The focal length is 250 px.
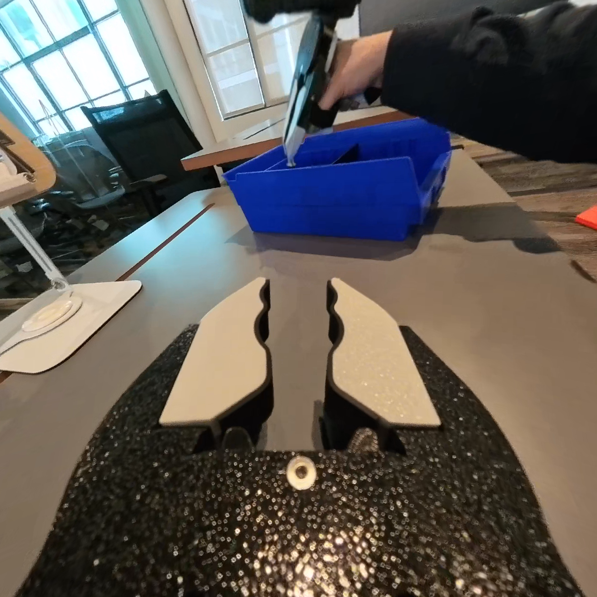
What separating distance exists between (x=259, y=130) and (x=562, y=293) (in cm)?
104.9

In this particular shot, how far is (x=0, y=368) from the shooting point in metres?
0.296

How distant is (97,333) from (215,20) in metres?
4.542

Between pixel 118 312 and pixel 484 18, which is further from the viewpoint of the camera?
pixel 118 312

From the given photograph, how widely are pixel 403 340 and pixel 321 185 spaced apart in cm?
27.6

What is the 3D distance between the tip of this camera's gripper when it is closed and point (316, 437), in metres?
0.104

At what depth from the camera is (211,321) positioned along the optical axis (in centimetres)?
9.5

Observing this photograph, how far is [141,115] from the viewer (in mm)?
1246

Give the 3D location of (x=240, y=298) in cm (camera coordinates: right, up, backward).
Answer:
(-2.5, 0.0, -10.9)

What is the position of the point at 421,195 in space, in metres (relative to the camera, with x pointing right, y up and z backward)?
(0.143, 0.120, -0.292)

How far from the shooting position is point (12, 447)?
21.2 cm

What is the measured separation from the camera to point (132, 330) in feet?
1.003

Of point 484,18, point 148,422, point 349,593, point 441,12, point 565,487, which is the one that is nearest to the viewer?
point 349,593

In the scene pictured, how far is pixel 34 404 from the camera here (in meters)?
0.246

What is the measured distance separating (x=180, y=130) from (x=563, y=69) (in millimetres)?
1617

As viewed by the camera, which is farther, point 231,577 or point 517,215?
point 517,215

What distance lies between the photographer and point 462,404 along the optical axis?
67 millimetres

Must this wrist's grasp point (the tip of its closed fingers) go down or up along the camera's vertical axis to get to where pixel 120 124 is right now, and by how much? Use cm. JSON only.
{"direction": "up", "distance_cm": 81.5}

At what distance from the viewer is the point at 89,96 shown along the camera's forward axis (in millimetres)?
3966

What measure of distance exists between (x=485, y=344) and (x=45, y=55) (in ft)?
20.995

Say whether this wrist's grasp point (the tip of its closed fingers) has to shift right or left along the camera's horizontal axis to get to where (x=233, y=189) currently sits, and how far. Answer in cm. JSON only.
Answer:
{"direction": "left", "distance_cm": 10.2}

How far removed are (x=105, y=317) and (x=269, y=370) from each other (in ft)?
1.169

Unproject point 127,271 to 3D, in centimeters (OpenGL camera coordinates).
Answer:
(-30.3, 4.7, -44.4)

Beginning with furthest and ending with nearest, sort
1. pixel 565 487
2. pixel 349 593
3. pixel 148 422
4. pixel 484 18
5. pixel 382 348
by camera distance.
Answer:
pixel 484 18, pixel 565 487, pixel 382 348, pixel 148 422, pixel 349 593

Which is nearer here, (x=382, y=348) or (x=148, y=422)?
(x=148, y=422)

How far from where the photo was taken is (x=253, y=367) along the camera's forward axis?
0.077 metres

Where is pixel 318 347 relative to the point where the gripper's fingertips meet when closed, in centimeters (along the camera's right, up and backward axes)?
(1.8, -5.2, -8.0)
